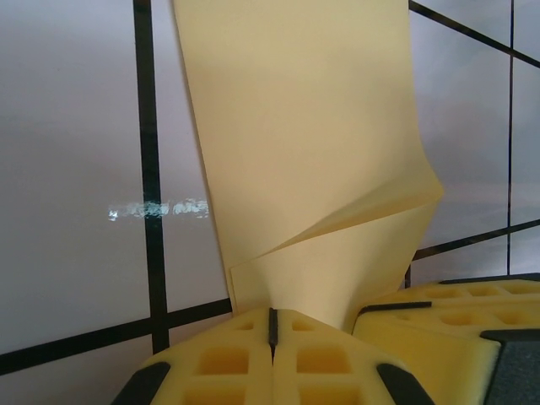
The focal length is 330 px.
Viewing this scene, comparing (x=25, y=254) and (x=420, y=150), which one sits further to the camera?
(x=420, y=150)

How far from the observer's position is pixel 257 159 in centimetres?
9.2

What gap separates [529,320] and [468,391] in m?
0.026

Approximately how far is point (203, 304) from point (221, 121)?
0.047 meters

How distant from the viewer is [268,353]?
67 mm

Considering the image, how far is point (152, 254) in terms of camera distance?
0.253ft

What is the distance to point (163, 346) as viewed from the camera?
7.9cm

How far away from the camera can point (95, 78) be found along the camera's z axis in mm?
69

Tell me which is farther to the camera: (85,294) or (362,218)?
(362,218)

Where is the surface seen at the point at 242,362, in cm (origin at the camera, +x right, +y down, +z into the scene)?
(-0.5, 3.3, 6.9)

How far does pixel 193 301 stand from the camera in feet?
0.273

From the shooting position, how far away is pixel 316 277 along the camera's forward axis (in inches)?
4.09

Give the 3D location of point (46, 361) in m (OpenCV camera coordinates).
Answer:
(-0.044, 0.031, 0.066)

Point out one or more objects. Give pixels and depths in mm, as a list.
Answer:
- sheet (304,126): 101 mm

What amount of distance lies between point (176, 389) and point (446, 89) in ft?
0.507

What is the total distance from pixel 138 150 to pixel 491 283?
0.394 feet

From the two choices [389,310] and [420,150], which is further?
[420,150]

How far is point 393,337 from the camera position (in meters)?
0.093
